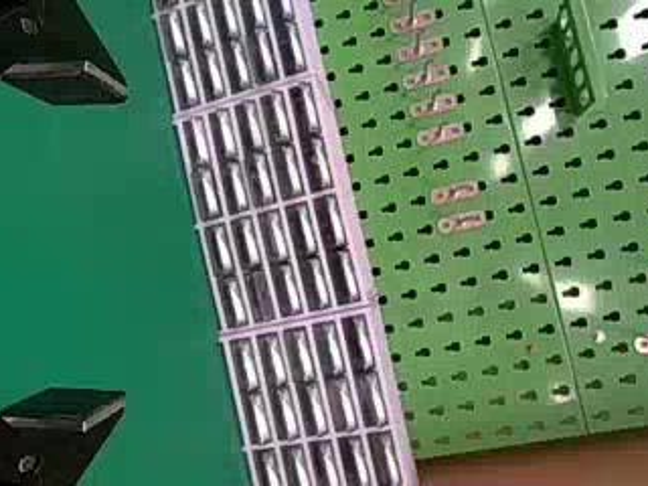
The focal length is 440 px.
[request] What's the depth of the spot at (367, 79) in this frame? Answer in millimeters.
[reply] 750
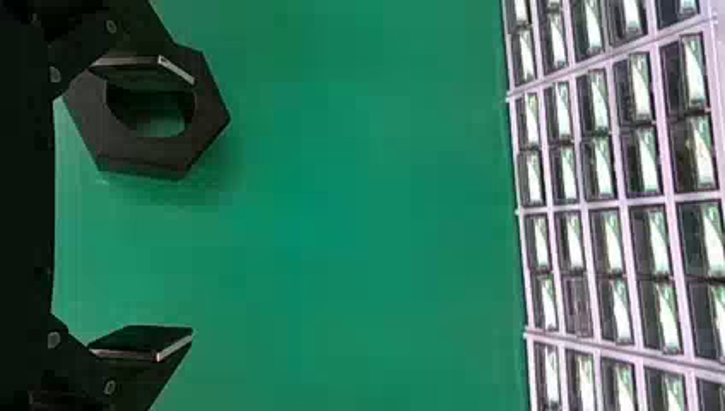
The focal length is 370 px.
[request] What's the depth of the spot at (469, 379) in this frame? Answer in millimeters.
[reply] 442
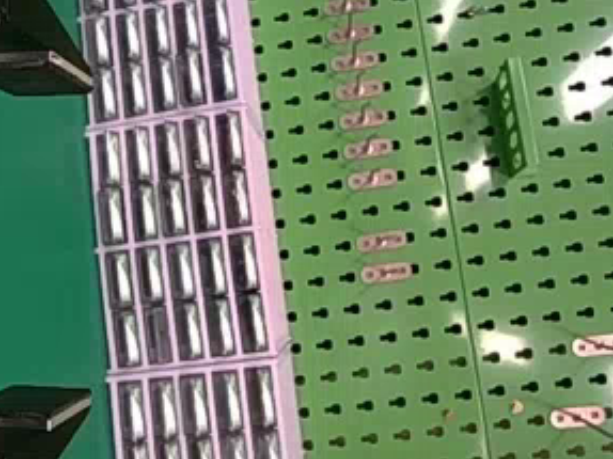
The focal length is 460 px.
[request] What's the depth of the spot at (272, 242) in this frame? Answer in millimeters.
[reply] 693
